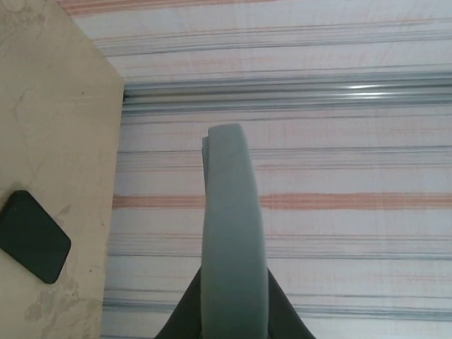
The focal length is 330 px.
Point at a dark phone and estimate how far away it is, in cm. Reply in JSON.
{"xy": [23, 231], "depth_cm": 42.0}
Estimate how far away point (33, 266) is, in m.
0.439
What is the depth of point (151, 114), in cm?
80.5
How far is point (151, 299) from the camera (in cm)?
70.3
